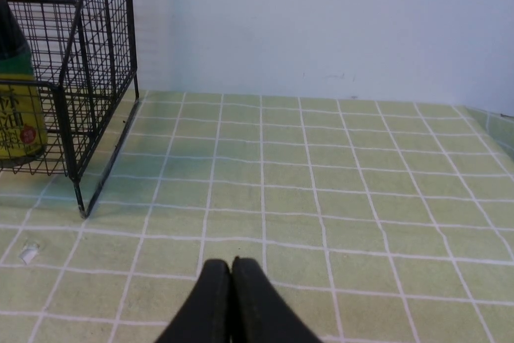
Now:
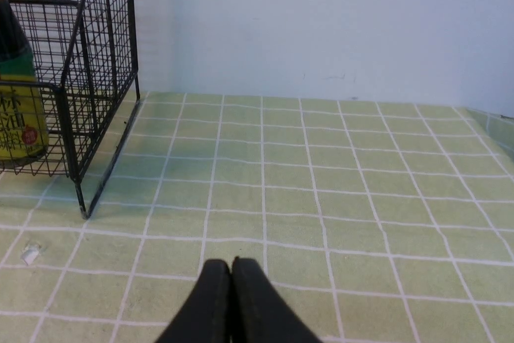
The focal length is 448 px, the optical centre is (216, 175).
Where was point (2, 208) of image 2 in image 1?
[0, 207]
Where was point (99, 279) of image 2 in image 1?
[98, 279]
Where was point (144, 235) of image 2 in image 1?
[143, 234]
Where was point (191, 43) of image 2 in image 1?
[190, 42]
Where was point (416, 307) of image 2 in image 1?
[416, 306]
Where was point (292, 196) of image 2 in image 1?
[291, 195]
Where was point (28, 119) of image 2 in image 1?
[26, 118]
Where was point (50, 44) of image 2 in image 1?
[49, 43]
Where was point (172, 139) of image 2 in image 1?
[171, 138]
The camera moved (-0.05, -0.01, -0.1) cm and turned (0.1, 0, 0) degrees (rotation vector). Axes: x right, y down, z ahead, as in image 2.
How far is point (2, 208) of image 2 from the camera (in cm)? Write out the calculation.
In image 1: (0, 207)
Lens distortion: small
With the camera's turn undone = (0, 207) rotated by (-0.1, 0, 0) degrees = (0, 208)
Shift in x = 0 - 2 = -2 px, too small to triangulate
Depth: about 39.1 cm
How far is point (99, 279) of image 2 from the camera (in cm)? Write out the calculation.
In image 1: (98, 279)
Lens distortion: small
With the camera's turn undone = (98, 279) rotated by (-0.1, 0, 0) degrees = (98, 280)
Shift in x = 98 - 99 = -1 px, too small to triangulate
Depth: about 32.8 cm
